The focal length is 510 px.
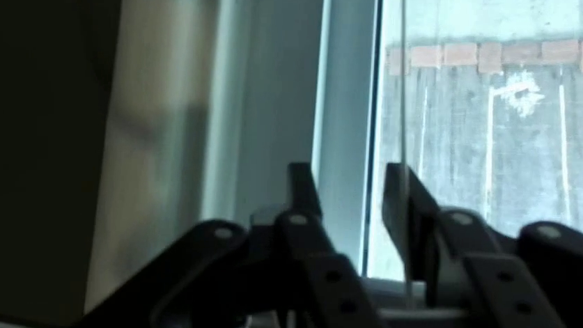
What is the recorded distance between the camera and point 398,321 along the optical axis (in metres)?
0.096

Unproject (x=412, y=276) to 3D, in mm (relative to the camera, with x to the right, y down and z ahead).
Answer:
(33, 32, 148)

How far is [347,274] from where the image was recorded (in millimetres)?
100

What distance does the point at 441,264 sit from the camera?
12.4 centimetres

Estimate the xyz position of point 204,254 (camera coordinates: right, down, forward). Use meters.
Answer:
(-0.019, 0.020, 0.111)

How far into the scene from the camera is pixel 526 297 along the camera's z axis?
0.313 feet

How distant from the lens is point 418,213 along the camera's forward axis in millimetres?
141

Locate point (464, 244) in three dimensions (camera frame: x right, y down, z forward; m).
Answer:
(0.039, 0.018, 0.120)

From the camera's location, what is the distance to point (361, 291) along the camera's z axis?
95 millimetres

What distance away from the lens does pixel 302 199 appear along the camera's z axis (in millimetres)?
142

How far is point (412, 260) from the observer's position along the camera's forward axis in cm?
14.7

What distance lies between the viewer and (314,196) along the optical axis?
5.62 inches
